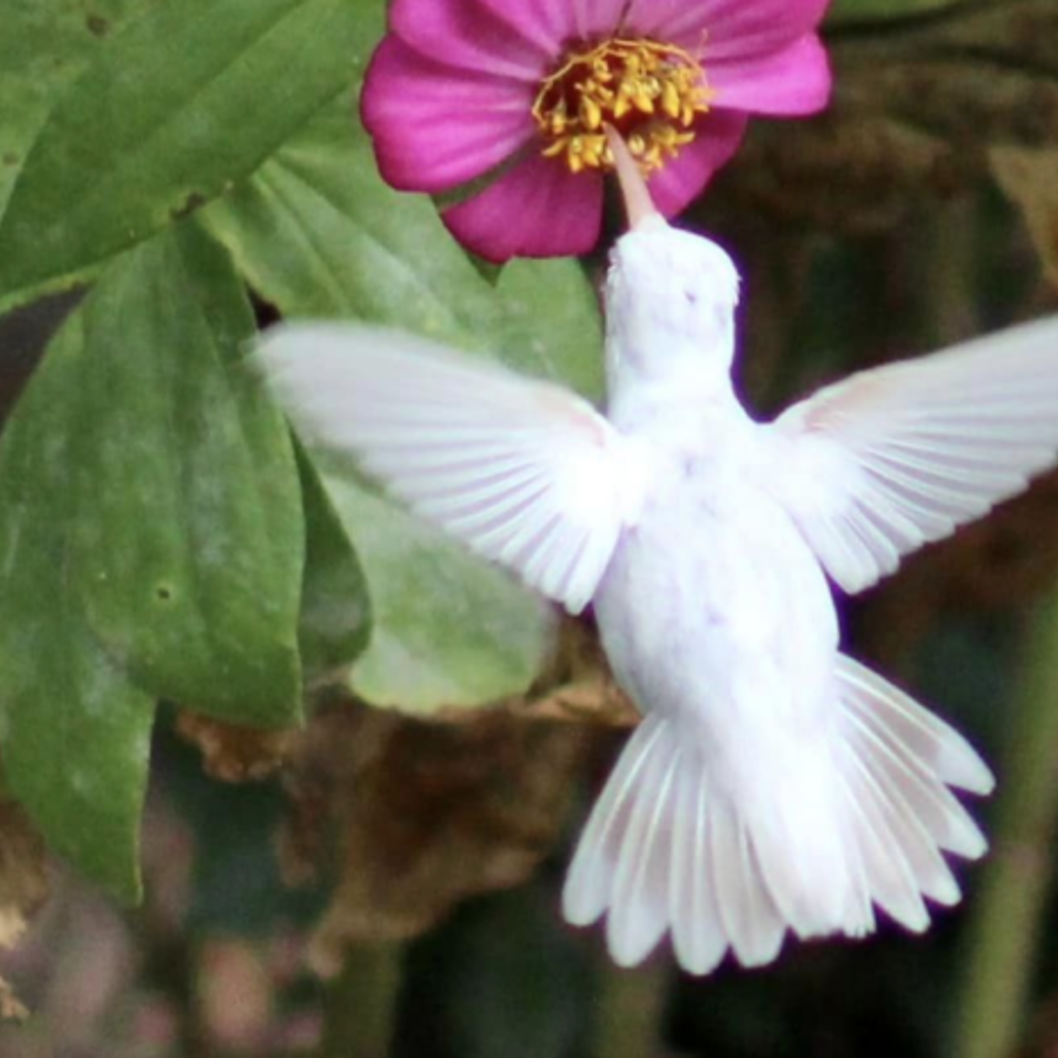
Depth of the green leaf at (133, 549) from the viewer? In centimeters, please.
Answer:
About 38.0 centimeters.
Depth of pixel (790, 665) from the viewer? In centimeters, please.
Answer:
About 34.4 centimeters.
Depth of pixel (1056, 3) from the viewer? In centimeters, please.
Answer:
About 48.2 centimeters.
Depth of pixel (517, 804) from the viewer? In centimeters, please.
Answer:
About 49.0 centimeters.
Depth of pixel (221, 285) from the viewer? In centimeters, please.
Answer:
About 38.2 centimeters.
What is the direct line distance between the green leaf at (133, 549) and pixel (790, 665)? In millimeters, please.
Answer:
About 78 millimeters.
